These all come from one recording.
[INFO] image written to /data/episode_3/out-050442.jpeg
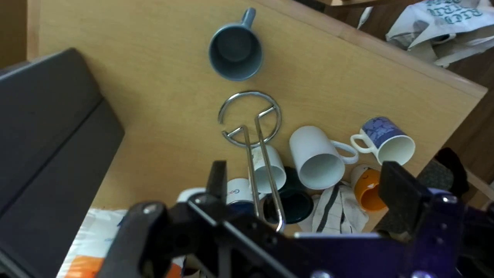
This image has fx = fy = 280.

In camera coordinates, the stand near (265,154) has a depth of 534 millimetres.
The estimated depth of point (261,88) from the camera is 576 millimetres.
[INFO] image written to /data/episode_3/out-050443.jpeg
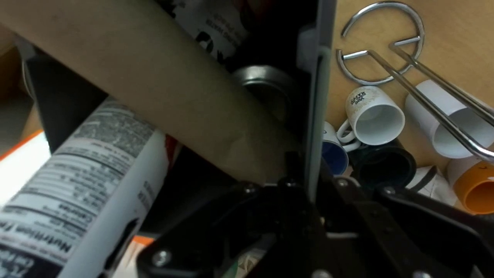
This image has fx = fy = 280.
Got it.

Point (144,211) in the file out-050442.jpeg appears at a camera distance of 104 millimetres.
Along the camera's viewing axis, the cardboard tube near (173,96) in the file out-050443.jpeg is 130 millimetres out.
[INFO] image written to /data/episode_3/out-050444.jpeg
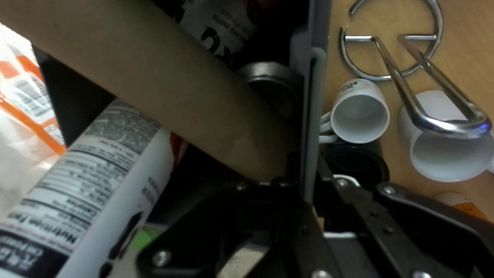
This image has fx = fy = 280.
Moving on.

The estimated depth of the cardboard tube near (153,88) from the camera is 127 millimetres.
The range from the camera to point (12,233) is 110 millimetres.
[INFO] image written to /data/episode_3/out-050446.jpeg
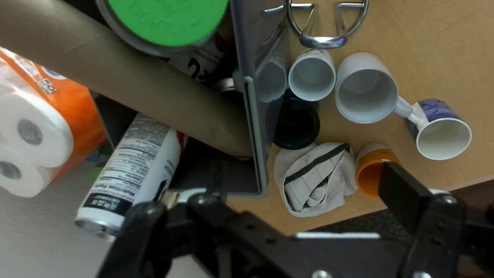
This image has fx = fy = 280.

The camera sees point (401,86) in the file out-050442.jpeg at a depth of 599 millimetres.
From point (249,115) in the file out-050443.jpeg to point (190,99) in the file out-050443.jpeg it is 35 millimetres.
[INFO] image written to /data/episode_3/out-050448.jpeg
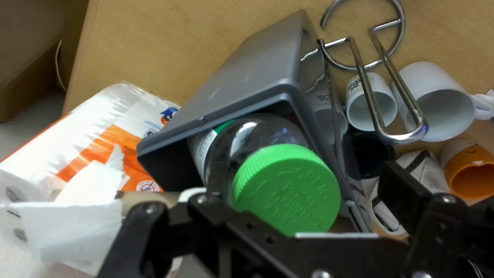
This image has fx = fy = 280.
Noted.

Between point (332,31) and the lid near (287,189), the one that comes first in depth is the lid near (287,189).
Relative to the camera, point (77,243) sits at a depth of 177 millimetres.
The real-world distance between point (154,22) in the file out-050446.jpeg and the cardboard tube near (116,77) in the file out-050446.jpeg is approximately 87 millimetres.
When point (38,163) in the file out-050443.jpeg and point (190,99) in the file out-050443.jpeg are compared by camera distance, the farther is point (38,163) in the file out-050443.jpeg.
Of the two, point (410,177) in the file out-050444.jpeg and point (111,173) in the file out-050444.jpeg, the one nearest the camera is point (111,173) in the file out-050444.jpeg.
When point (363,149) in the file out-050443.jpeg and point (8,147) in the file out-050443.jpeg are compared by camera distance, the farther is point (8,147) in the file out-050443.jpeg.
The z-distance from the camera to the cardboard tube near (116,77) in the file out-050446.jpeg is 207 millimetres.
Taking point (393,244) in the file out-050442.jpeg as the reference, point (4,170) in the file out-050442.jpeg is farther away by 199 millimetres.
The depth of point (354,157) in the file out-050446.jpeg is 602 millimetres.
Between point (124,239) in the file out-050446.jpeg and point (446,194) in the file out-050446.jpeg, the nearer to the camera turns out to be point (124,239) in the file out-050446.jpeg.
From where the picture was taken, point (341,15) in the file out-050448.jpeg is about 467 millimetres away.
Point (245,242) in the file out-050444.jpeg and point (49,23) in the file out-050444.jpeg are 116 millimetres apart.
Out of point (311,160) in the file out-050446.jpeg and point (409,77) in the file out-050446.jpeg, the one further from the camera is point (311,160) in the file out-050446.jpeg.
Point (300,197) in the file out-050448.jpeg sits 153 millimetres from the camera.
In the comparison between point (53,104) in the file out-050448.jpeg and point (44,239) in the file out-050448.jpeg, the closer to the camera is point (44,239) in the file out-050448.jpeg.
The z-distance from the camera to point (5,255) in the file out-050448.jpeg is 554 millimetres.
